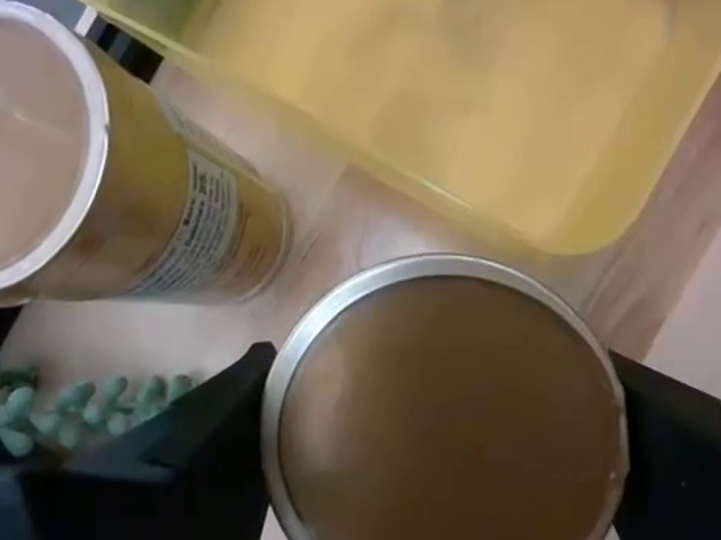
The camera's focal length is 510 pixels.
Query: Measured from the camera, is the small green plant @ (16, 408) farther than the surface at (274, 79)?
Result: no
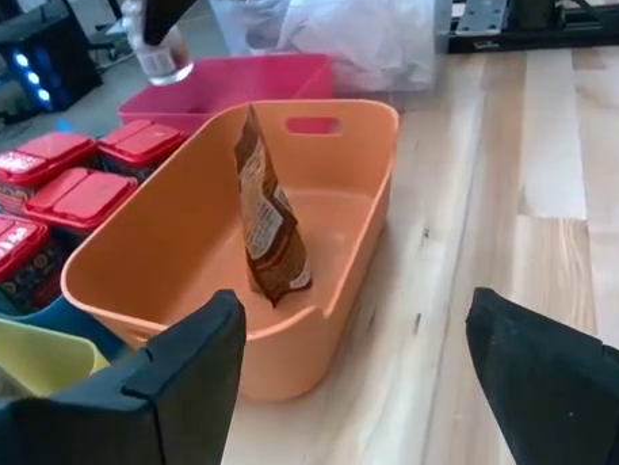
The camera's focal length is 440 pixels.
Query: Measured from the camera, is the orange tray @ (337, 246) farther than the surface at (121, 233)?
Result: yes
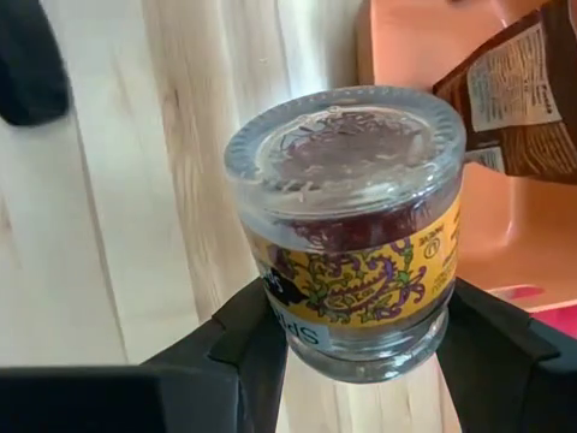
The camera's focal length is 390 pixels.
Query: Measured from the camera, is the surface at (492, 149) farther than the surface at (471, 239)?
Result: no
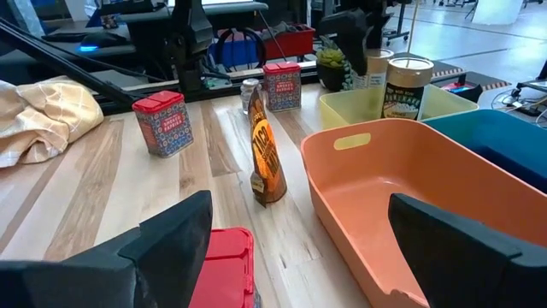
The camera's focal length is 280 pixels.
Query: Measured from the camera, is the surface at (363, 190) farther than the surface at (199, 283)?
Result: yes
